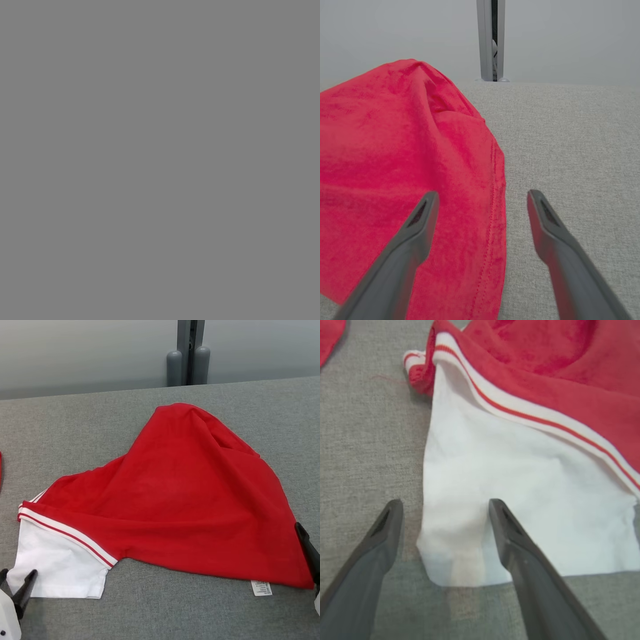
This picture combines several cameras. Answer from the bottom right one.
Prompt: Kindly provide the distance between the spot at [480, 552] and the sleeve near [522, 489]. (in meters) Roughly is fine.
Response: ~0.04 m

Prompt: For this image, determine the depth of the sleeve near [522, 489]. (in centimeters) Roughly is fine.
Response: Looks like 13 cm.

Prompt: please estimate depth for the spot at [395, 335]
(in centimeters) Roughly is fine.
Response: It's roughly 15 cm from the lens.

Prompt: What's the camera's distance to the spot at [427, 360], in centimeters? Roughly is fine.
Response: It's about 12 cm away.

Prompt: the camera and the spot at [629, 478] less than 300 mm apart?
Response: yes

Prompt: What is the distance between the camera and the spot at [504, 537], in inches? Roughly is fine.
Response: It's about 3 in away.

